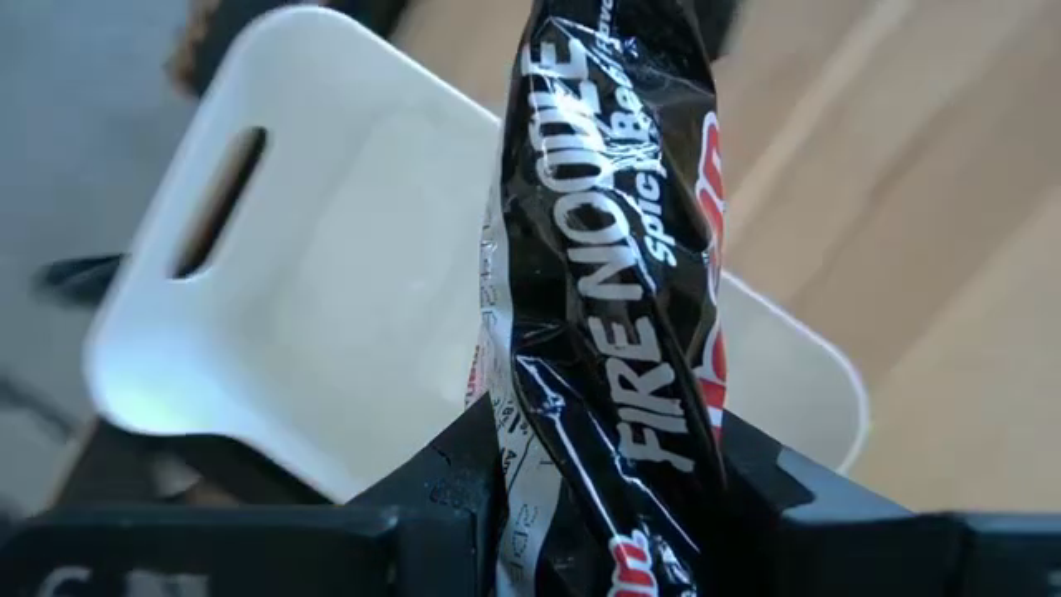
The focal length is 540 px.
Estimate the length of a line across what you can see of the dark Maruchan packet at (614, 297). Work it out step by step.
True size ≈ 3.2 cm
Edge pixels: (483, 297), (717, 297)
Apparent size = 717 - 483 = 234 px
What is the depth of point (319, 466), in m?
0.242
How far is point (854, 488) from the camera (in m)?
0.063
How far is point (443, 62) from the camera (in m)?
0.209
